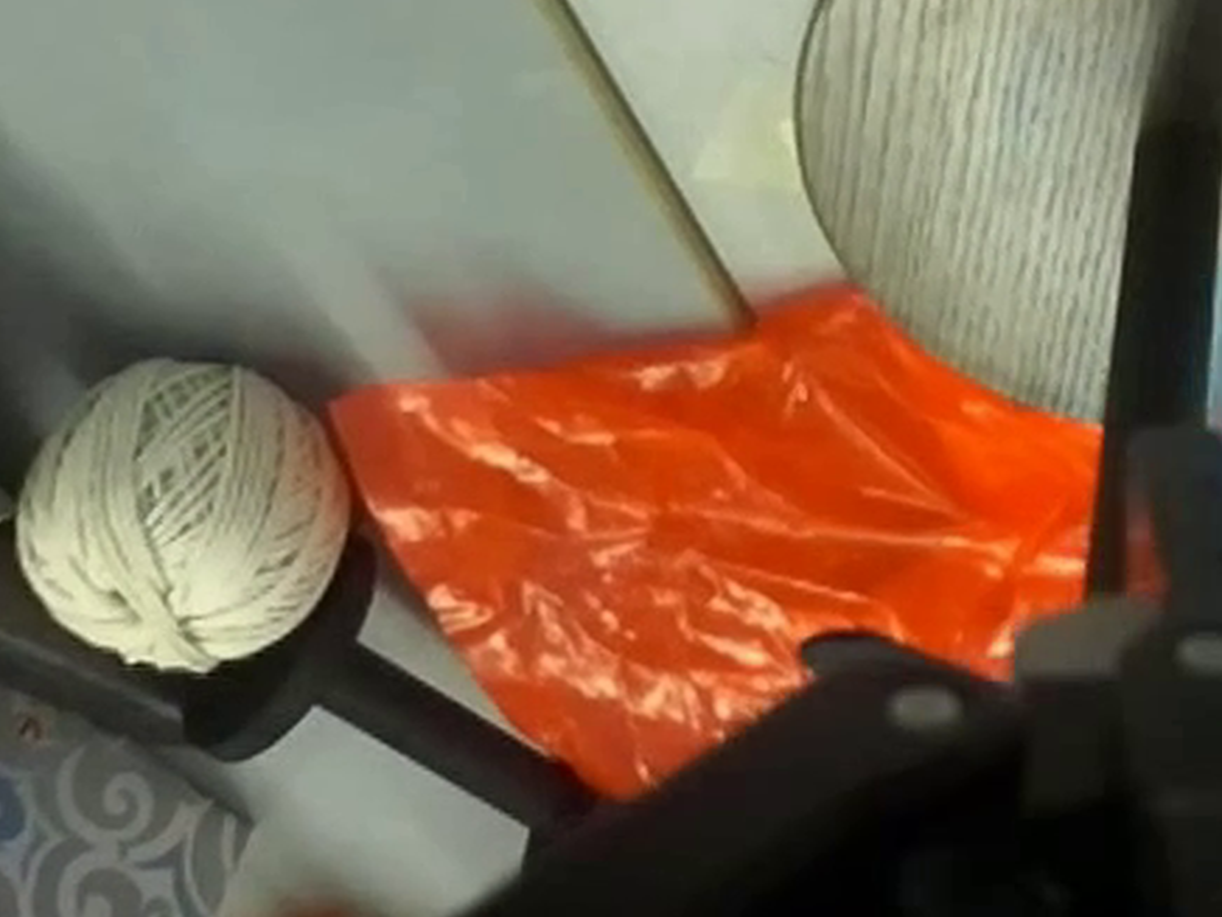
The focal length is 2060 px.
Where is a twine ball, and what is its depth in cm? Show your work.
Location: (189, 506)
Edge pixels: (91, 640), (282, 394)
Span in pixels = sqrt((282 - 91)^2 + (640 - 394)^2) = 311 px
Real span: about 7.9 cm
Distance from the camera = focal length * real span / span in pixels = 2060 * 7.9 / 311 = 52.3 cm
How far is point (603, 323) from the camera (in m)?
0.519
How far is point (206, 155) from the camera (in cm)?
50.6
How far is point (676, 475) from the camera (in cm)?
51.5
